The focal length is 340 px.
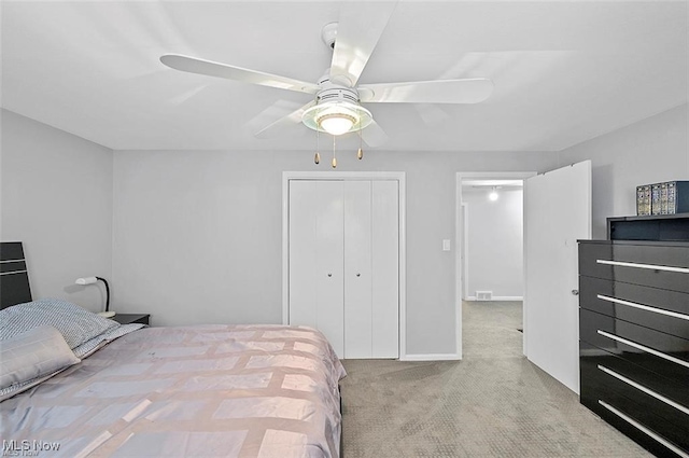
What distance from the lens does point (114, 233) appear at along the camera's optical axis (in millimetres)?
3680

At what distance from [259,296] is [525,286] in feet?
9.75

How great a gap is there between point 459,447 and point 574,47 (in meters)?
2.38

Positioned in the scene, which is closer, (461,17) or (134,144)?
(461,17)

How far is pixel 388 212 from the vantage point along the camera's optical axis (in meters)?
3.75

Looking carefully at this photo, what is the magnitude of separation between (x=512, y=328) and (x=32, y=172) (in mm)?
5715

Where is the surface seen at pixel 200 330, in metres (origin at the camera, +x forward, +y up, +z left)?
(2.64, -0.79, 1.12)

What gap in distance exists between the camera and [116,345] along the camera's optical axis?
234cm

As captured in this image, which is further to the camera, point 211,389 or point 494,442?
point 494,442

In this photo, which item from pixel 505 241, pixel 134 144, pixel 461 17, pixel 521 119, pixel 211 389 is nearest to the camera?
pixel 461 17

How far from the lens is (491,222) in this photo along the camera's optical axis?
7.05 meters

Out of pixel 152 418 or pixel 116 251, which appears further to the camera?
pixel 116 251

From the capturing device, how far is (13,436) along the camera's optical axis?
1325 mm

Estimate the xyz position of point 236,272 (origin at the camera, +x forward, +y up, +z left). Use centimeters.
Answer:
(372, -47, 119)

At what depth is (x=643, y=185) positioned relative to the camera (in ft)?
8.29

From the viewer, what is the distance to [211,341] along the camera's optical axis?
7.86 ft

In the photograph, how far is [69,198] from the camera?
121 inches

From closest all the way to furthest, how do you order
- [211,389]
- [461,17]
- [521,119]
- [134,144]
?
[461,17], [211,389], [521,119], [134,144]

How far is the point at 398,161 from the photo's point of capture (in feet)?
12.3

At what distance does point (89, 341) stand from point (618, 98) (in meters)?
3.86

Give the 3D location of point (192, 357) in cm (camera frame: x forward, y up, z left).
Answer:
(212, -80, 95)

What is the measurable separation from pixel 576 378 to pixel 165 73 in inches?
151

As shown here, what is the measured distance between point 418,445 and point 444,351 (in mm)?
1635
